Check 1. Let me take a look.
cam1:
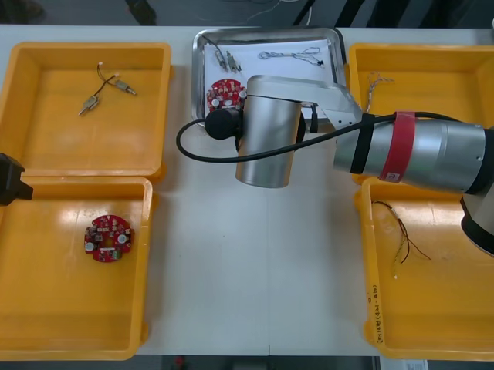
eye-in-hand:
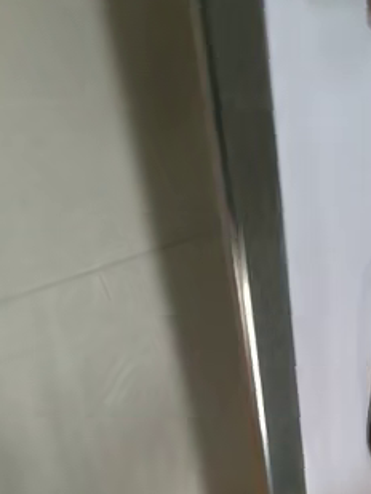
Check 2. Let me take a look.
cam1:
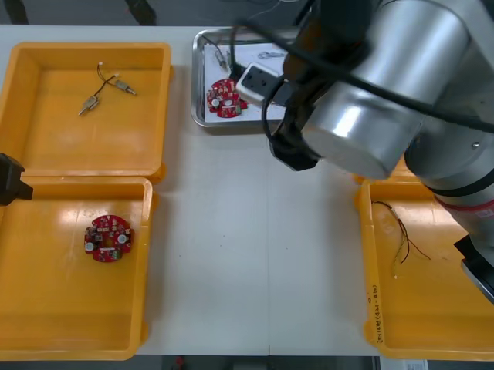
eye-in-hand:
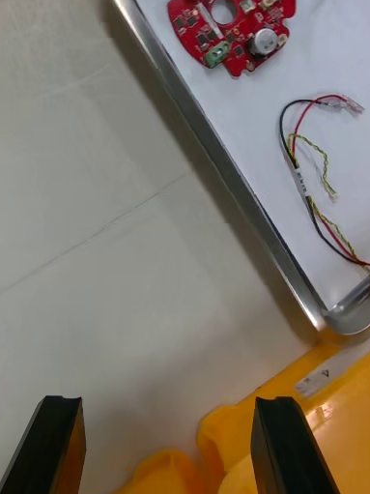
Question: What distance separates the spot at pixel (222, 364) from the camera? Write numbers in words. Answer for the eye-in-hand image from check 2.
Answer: thirty-two centimetres

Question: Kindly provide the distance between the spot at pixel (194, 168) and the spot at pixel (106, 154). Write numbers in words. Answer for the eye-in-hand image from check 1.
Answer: two centimetres

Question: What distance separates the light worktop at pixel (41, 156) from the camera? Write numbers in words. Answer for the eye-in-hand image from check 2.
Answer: twenty-five centimetres

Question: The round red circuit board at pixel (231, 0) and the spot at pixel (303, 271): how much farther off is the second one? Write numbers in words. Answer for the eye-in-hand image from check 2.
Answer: seven centimetres

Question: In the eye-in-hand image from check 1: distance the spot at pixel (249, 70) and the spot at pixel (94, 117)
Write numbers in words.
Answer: three centimetres

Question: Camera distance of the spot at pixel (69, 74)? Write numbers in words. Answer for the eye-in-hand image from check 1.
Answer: twelve centimetres

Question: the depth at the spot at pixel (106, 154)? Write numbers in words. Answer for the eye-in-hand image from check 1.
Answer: thirteen centimetres

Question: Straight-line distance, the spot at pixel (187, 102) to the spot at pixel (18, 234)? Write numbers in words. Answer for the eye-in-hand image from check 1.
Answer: four centimetres

